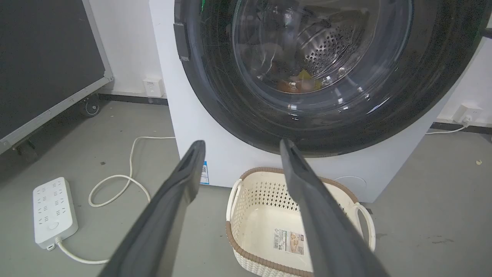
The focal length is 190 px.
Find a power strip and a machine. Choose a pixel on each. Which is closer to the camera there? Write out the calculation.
Power strip: at (55, 219), depth ≈ 51.3 cm
Machine: at (328, 74), depth ≈ 39.9 cm
Compare the depths: 39.9 < 51.3
Answer: machine
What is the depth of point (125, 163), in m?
0.737
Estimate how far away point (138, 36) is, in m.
0.913
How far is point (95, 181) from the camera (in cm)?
66.8
